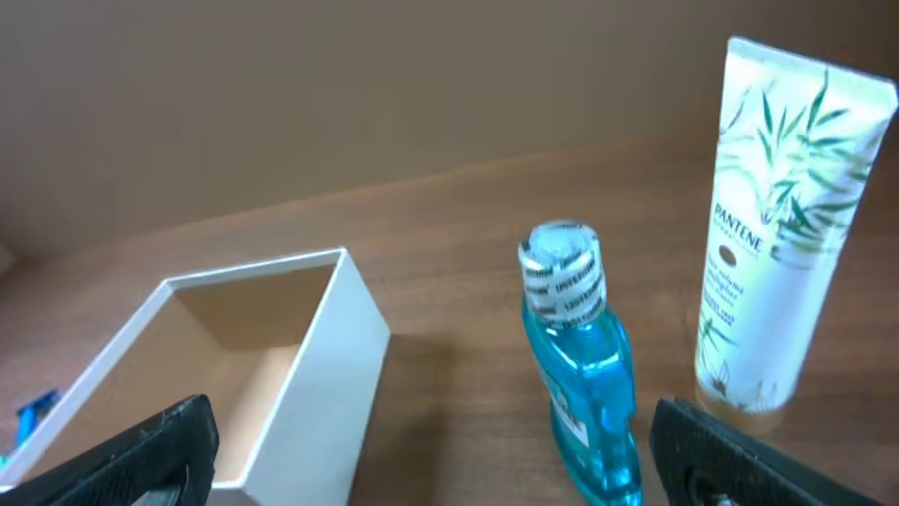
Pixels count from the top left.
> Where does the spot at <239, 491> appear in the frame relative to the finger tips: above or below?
below
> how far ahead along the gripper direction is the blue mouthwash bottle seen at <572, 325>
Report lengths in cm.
8.3
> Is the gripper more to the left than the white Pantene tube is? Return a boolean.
true
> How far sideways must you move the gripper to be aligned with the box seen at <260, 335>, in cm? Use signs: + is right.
-17.8
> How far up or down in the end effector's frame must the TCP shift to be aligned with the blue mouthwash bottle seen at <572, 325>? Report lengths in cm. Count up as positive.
-3.2
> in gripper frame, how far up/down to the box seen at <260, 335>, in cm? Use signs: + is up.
-18.1
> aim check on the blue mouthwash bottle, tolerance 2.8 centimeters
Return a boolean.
false
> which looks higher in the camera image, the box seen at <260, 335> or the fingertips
the box seen at <260, 335>
